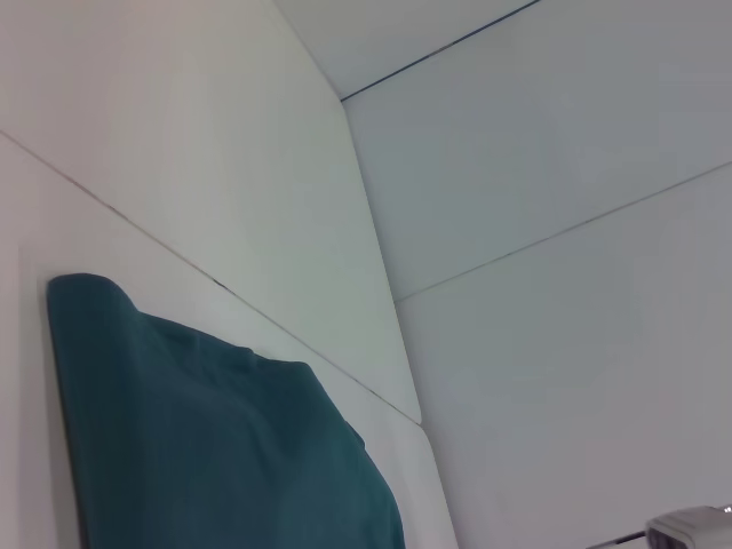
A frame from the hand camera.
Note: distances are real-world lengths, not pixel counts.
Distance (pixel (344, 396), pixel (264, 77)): 388 mm
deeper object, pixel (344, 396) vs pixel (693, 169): pixel (693, 169)
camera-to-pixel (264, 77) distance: 809 mm
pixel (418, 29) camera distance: 1063 mm
